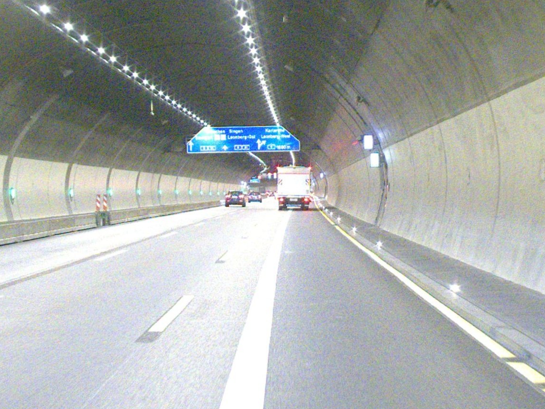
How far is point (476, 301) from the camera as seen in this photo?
2165cm

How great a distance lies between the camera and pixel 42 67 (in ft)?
211

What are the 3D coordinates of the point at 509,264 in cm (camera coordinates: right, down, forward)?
(396, 99, 2723)

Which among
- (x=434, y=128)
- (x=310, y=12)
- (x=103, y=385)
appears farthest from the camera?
(x=310, y=12)

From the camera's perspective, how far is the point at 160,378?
43.4 feet

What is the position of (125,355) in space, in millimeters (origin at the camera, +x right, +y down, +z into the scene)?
(-1337, 1367, 14929)

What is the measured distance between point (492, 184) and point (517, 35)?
798 centimetres

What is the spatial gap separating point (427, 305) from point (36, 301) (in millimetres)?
5230

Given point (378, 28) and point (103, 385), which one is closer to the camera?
point (103, 385)

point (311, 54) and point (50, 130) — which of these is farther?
point (50, 130)

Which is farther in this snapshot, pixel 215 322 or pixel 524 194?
pixel 524 194

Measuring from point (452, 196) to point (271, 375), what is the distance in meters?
27.5

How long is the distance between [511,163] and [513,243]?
6.81 ft

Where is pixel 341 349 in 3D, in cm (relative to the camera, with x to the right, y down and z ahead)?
(66, 139, 1572)

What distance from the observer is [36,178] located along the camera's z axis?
7970 centimetres

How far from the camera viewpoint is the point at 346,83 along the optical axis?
6552 centimetres

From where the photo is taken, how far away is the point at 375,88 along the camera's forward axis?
55.8 meters

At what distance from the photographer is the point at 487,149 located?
32613mm

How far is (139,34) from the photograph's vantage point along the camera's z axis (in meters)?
68.1

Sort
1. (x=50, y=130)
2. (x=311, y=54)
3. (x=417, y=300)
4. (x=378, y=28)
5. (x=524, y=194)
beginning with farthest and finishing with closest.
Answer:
(x=50, y=130), (x=311, y=54), (x=378, y=28), (x=524, y=194), (x=417, y=300)

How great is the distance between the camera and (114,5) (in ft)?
190

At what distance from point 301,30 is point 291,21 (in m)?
0.63

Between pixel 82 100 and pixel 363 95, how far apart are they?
2075cm
